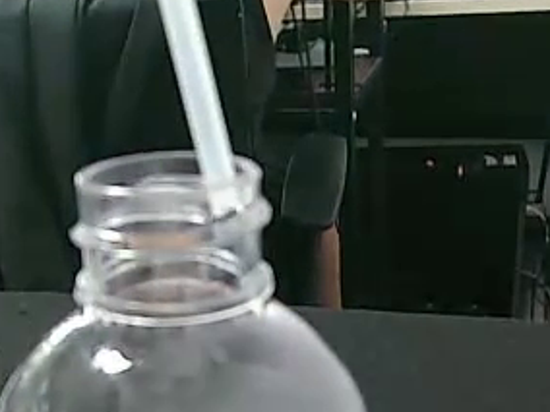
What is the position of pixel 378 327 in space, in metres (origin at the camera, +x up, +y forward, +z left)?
(-0.062, 0.450, -0.053)

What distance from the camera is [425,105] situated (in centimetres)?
176.3

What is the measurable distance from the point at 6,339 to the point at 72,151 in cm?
23.3

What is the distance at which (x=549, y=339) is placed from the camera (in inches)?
16.89

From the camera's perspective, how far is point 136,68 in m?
0.67

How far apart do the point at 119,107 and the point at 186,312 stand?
0.60 metres

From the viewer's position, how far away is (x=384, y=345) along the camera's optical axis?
1.433 feet

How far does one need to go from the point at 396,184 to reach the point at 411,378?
1263mm

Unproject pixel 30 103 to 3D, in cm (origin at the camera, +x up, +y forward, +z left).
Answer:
(7.5, 64.7, 18.0)

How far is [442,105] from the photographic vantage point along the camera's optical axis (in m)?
1.76

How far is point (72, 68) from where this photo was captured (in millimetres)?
641

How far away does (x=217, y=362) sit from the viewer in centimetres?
9.5

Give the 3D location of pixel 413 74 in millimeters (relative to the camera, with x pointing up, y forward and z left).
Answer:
(250, 1738, -264)

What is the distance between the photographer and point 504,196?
165.3 cm

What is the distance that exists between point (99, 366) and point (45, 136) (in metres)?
0.58

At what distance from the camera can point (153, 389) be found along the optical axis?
0.310 feet
